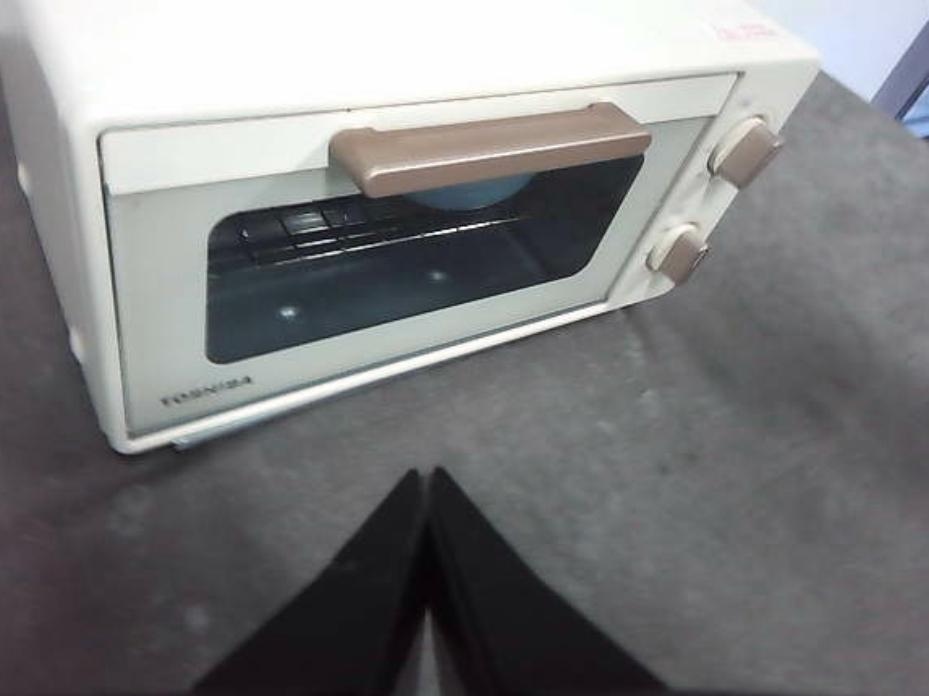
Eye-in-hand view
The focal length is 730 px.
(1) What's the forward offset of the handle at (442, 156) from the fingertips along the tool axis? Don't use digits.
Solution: sixteen centimetres
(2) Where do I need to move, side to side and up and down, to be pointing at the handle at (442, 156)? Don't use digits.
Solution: right by zero centimetres, up by three centimetres
